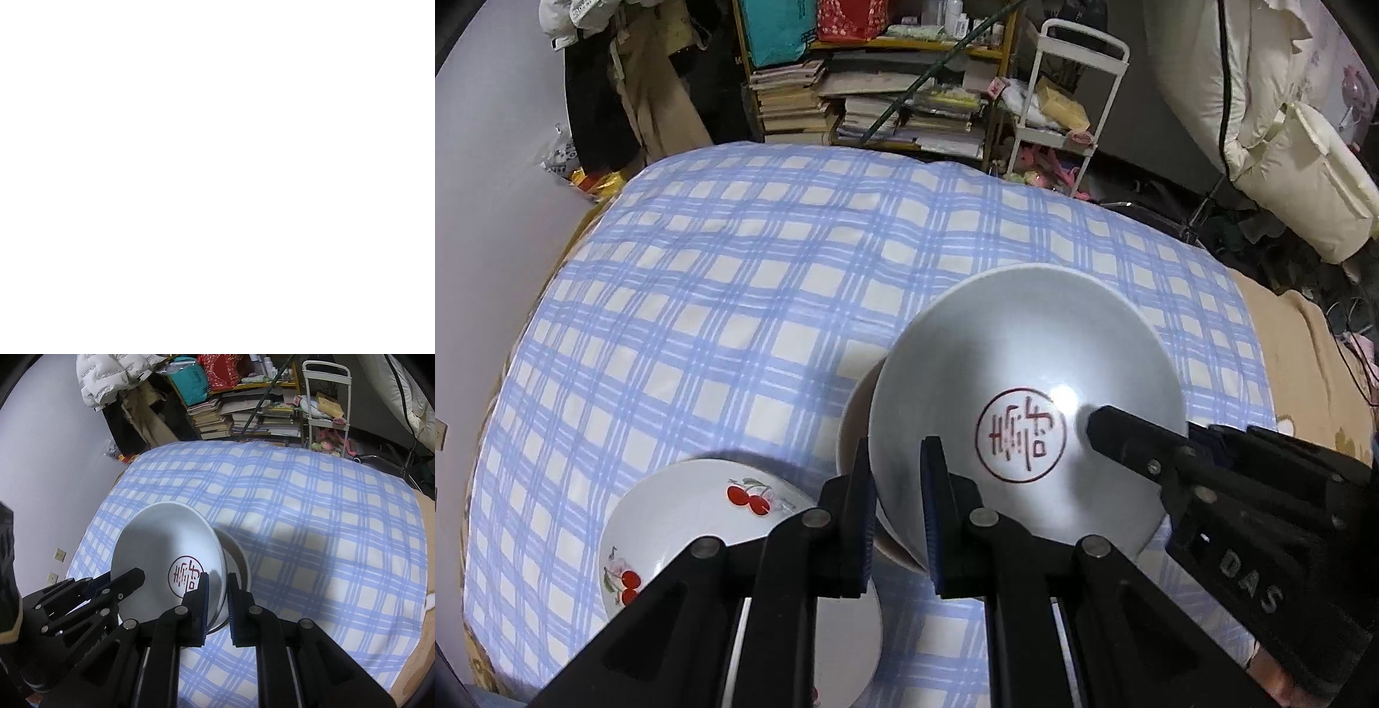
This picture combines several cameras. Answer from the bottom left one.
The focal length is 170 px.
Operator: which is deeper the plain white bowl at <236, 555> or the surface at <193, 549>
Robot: The plain white bowl at <236, 555>.
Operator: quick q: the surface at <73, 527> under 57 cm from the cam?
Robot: No.
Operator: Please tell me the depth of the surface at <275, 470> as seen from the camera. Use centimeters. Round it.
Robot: Around 28 cm.
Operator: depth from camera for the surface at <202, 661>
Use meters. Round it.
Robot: Around 0.19 m.
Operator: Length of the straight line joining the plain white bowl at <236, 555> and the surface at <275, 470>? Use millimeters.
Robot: Around 194 mm.
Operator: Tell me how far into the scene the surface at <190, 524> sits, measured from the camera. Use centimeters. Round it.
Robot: Around 13 cm.
